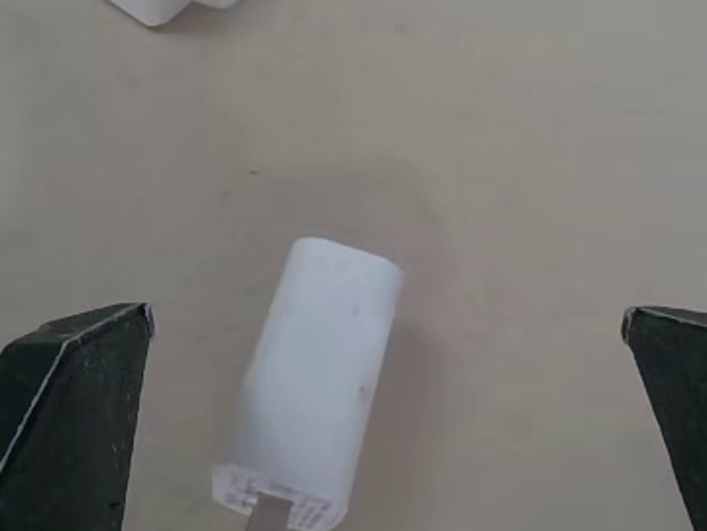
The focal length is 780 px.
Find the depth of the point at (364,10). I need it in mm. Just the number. 220
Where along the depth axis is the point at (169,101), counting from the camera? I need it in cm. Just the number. 19
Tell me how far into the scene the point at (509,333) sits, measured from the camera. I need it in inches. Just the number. 7
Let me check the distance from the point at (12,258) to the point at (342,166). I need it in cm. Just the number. 8
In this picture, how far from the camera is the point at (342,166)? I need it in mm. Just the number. 193
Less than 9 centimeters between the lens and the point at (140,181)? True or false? False.
